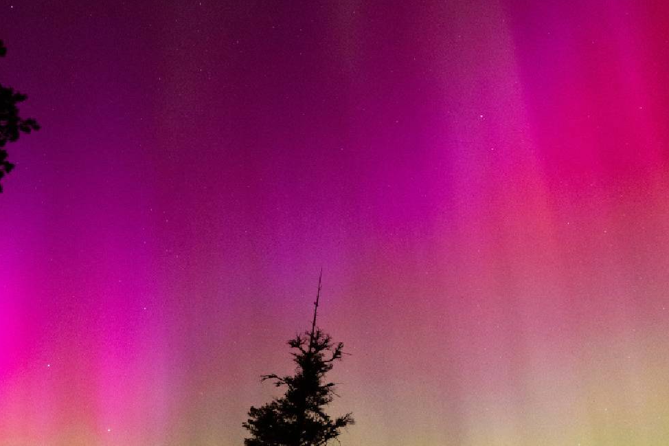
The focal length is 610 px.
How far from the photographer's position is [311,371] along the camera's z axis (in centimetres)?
2180

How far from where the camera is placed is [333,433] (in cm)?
2074

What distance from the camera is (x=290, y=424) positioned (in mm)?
20776

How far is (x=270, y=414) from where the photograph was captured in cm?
2085

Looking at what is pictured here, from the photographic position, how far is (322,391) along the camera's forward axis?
21.5 metres

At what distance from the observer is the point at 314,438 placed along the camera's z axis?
20588 millimetres

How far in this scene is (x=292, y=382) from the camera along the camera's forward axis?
21521 millimetres

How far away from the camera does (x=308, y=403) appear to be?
21254mm
